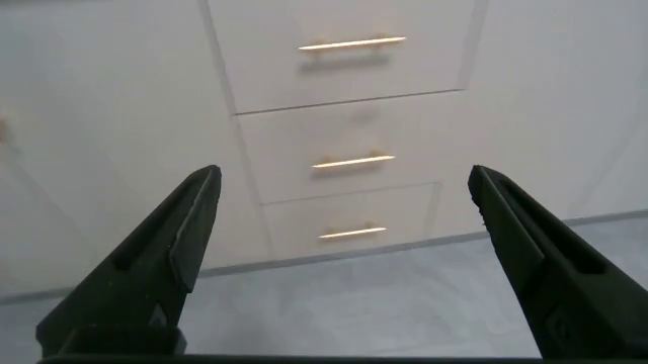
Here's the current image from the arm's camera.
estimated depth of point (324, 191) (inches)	29.9
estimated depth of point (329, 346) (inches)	31.4
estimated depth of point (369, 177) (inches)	29.4
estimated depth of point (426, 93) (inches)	24.3
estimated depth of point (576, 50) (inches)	23.6
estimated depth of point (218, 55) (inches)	19.7
